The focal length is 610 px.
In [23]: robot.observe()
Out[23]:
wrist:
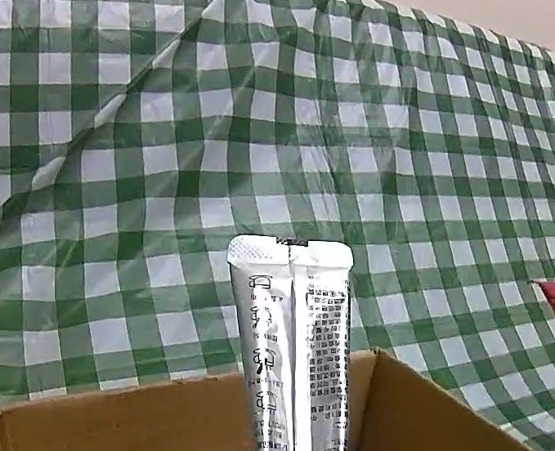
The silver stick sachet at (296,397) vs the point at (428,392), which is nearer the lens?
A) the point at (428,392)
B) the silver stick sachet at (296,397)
B
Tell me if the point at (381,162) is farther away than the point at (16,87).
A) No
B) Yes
B
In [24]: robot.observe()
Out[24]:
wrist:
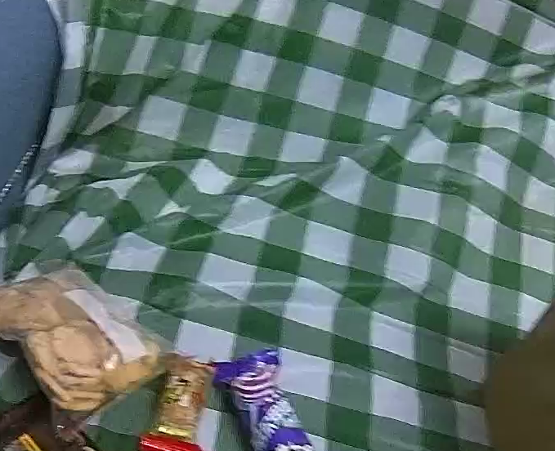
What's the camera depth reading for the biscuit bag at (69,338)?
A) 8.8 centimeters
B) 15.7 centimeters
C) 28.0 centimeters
C
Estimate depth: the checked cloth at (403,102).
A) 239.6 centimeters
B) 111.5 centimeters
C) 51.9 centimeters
C
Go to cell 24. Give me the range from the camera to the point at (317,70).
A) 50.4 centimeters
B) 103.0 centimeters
A
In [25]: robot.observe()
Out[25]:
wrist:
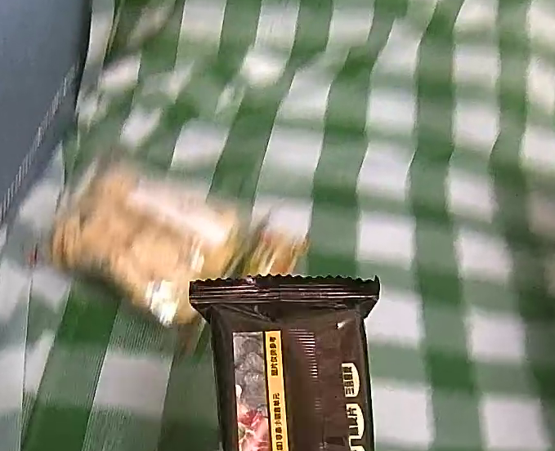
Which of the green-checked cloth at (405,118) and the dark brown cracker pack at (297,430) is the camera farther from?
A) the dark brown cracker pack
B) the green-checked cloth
B
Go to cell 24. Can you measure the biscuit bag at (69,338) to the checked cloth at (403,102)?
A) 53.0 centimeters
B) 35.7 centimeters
B
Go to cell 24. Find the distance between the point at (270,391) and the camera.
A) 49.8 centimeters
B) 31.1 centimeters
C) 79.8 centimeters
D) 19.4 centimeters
B
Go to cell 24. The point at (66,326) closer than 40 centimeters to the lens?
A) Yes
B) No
A
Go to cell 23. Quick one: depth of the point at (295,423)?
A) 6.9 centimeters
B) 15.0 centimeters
B
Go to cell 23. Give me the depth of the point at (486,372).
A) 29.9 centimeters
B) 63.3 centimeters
B
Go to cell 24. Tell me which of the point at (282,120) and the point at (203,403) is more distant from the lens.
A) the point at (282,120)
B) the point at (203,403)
A
